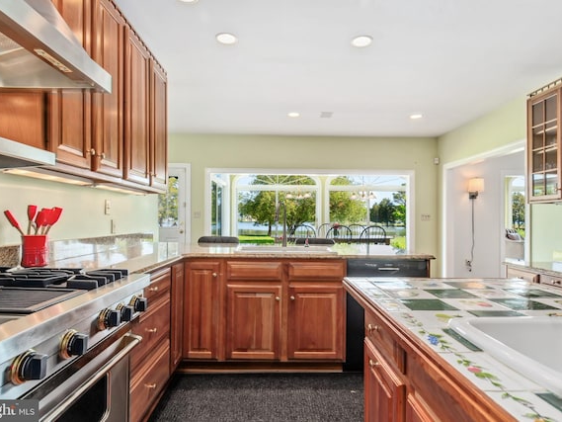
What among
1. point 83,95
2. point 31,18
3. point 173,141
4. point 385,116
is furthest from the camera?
point 173,141

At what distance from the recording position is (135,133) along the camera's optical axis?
2251 millimetres

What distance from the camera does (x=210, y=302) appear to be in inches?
103

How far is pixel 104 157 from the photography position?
6.12ft

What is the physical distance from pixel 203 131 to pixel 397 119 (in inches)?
115

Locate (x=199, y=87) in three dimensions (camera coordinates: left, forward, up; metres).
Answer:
(0.84, 3.59, 1.27)

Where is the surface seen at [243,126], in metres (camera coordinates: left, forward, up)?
(0.56, 5.20, 1.25)

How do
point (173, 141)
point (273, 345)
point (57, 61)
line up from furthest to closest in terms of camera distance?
point (173, 141)
point (273, 345)
point (57, 61)

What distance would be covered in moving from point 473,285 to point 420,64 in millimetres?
2162

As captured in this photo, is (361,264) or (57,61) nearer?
(57,61)

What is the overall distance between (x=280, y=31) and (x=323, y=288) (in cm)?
187

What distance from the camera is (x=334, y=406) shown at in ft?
7.19

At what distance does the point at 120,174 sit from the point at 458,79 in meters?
3.07

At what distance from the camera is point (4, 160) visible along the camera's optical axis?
4.71 ft

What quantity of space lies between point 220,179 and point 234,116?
253cm

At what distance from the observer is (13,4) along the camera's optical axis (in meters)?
0.93

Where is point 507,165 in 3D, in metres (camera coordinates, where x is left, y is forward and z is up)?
(-3.73, 5.70, 0.75)

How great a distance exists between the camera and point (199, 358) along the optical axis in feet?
8.59

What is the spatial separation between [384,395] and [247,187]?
6890 mm

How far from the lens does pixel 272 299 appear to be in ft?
8.61

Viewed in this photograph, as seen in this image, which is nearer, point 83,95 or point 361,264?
point 83,95

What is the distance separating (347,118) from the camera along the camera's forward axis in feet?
15.2

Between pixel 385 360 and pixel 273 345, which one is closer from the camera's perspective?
pixel 385 360
